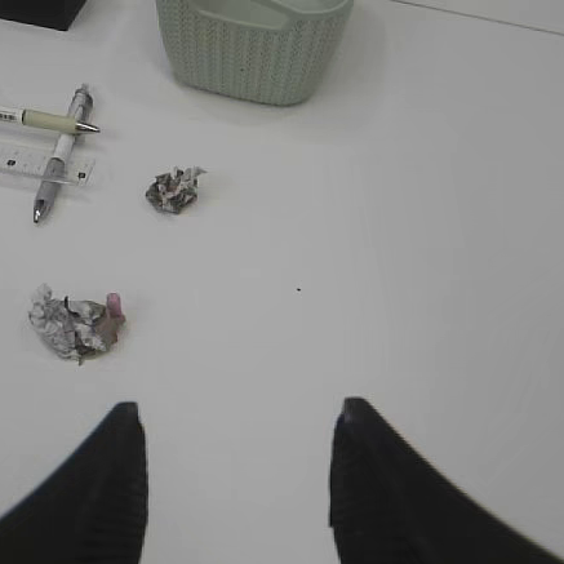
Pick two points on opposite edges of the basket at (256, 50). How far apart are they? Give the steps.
True span ~ 13.1 cm
Edge pixels: (167, 52), (333, 52)
Apparent span = 333 - 167 = 166 px
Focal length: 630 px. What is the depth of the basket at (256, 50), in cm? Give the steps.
Distance from the camera = focal length * true span / apparent span = 630 * 13.1 / 166 = 49.7 cm
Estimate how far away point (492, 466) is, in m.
0.354
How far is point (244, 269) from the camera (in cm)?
42.1
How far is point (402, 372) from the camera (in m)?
0.385
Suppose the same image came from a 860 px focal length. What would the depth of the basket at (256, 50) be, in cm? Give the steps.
Distance from the camera = focal length * true span / apparent span = 860 * 13.1 / 166 = 67.9 cm
